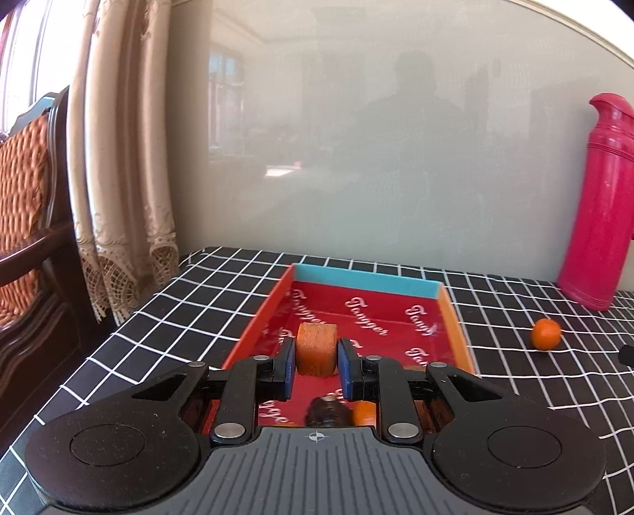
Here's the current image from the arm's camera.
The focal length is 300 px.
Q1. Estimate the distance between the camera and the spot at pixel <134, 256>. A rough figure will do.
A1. Maybe 0.49 metres.

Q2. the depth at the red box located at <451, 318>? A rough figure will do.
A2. Somewhere near 0.25 metres.

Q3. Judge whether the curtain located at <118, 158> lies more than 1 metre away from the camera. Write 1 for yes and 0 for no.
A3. 0

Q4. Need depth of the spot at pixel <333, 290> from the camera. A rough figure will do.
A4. 0.33 metres from the camera.

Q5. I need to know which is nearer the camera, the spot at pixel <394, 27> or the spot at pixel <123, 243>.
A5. That's the spot at pixel <394, 27>.

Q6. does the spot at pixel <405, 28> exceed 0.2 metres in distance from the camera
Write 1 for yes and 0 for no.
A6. 1

